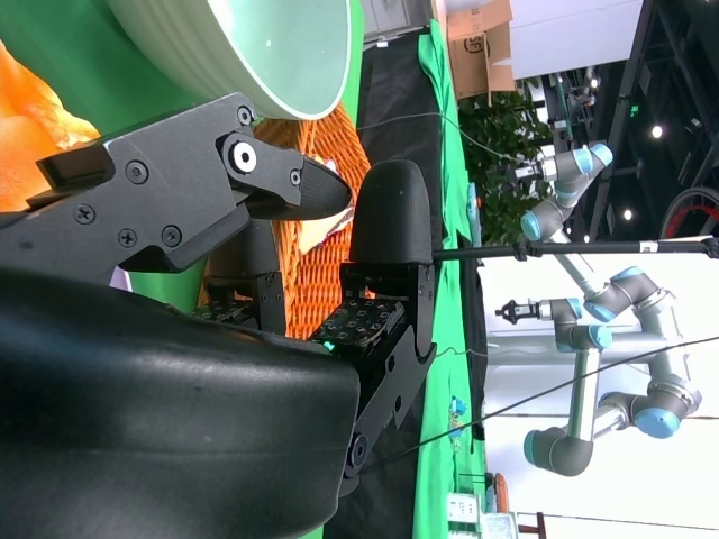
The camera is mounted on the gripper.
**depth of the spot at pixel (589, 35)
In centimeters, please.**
251.8 centimeters

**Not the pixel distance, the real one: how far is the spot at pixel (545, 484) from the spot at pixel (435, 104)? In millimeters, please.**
1617 millimeters

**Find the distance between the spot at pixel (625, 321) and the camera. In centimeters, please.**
169.3 centimeters

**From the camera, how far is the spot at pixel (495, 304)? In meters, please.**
2.167 meters

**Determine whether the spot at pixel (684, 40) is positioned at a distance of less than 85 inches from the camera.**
No

